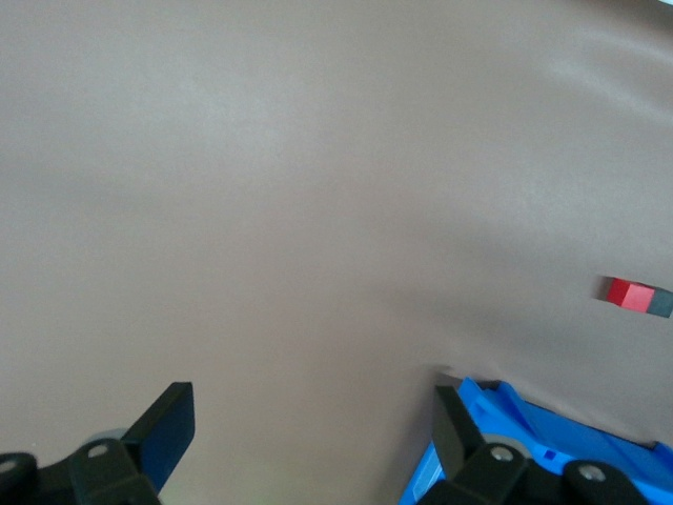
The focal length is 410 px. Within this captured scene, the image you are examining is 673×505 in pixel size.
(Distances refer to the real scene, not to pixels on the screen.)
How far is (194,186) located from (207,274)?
122 millimetres

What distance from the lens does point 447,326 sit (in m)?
0.582

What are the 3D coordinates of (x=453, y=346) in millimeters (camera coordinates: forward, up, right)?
(588, -130, 165)

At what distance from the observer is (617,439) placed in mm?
598

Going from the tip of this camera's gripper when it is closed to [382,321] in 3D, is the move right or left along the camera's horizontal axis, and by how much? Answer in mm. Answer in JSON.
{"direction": "right", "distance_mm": 71}

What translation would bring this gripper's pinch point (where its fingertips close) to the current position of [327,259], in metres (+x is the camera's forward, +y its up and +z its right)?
(0.400, 0.059, -0.006)

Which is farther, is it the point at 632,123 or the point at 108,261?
the point at 108,261

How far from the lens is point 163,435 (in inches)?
4.95

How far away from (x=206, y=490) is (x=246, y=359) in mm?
247

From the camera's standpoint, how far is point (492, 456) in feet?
0.342

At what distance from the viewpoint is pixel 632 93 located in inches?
19.54

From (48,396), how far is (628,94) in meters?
0.916

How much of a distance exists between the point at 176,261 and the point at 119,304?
11.1cm

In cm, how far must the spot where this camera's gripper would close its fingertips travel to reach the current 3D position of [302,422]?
49.8

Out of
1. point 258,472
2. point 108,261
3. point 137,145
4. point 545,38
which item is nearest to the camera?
point 545,38

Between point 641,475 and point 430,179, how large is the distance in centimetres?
44.9

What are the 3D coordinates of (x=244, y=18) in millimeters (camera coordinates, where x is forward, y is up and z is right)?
(497, 293, -117)

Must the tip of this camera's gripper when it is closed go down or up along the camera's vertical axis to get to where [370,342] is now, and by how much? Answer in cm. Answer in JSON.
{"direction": "down", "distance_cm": 6.1}

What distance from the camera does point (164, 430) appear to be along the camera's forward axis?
0.415 feet

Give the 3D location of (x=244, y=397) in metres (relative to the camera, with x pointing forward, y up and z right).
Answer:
(0.615, -0.212, -0.144)

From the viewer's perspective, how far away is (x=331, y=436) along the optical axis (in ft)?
2.055

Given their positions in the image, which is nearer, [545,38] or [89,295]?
[545,38]

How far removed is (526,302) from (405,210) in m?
0.216

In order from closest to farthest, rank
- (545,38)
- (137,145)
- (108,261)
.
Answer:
(545,38) → (137,145) → (108,261)

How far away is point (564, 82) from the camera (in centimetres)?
50.0

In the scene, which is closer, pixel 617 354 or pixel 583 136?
pixel 583 136

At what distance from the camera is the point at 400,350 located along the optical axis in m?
0.592
